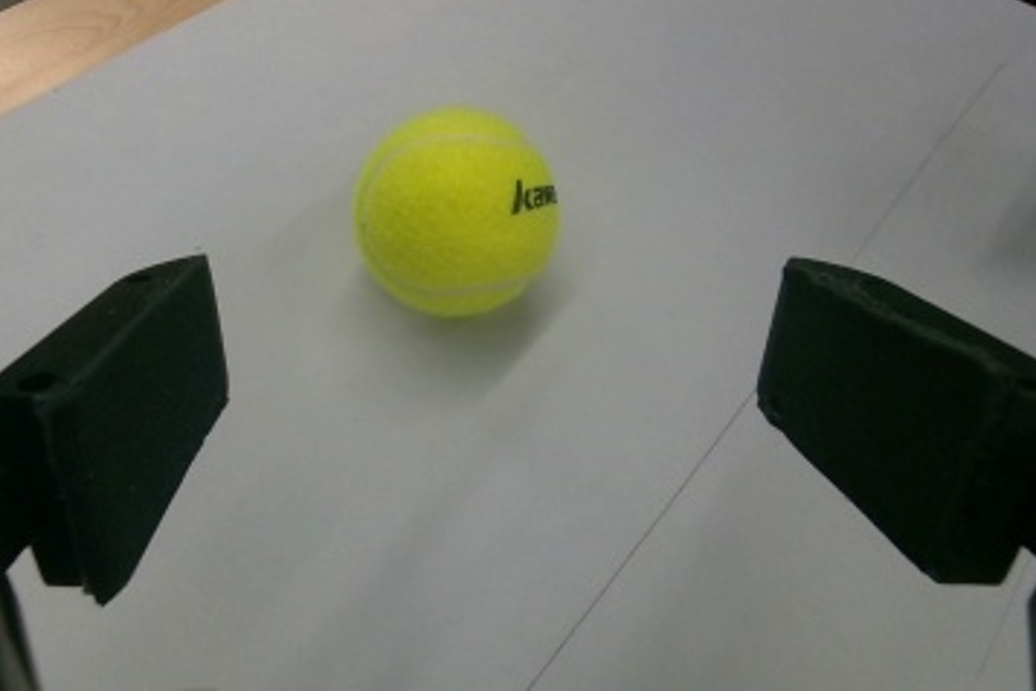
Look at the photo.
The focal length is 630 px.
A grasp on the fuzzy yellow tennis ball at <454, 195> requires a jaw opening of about 6 centimetres.
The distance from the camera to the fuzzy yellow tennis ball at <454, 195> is 18 centimetres.
